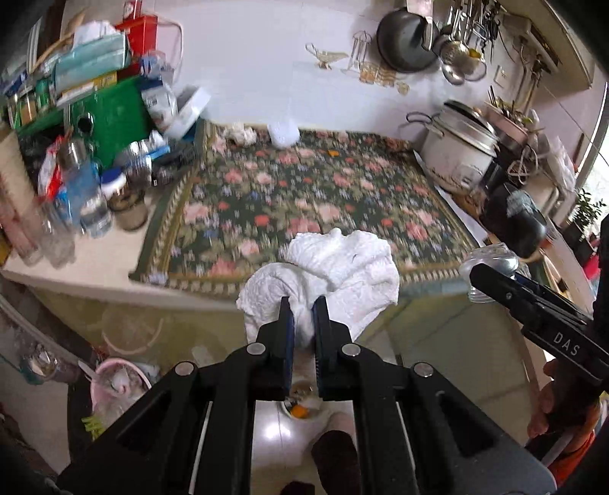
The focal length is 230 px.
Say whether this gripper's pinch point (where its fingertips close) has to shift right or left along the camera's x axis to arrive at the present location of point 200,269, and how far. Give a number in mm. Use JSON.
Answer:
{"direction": "left", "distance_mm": 149}

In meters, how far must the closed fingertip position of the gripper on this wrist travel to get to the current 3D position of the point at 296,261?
0.026

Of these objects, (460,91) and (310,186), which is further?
(460,91)

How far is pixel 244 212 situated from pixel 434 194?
536 millimetres

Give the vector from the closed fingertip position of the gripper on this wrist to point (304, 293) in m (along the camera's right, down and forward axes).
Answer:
(0.000, -0.010, -0.011)

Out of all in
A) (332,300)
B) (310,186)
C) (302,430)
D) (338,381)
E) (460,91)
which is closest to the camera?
(338,381)

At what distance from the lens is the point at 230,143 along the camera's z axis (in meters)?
0.577

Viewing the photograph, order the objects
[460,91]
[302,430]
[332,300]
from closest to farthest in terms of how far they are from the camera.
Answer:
[332,300], [460,91], [302,430]

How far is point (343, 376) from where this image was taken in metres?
0.068

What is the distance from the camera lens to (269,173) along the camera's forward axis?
19.88 inches

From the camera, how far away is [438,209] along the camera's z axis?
0.546m

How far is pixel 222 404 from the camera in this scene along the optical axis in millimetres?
50

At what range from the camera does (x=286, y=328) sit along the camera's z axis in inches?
3.55

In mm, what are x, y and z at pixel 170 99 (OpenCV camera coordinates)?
(-300, -327, 386)

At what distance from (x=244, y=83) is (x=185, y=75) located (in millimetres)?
173

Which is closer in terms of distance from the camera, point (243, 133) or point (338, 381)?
point (338, 381)

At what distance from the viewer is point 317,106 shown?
1.975 feet

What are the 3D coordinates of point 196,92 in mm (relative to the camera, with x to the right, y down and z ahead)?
(-246, -347, 407)

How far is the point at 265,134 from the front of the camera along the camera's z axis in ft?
2.064

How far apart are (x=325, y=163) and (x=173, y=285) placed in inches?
18.38

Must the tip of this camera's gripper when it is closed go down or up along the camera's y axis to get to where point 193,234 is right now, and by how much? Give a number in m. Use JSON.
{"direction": "up", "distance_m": 0.052}

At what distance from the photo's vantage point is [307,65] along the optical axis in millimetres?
502

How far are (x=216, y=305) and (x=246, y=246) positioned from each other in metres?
0.103

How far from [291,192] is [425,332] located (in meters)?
0.672

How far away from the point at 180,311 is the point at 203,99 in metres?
0.455

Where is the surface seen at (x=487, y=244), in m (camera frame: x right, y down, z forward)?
(0.485, -0.002, 0.482)
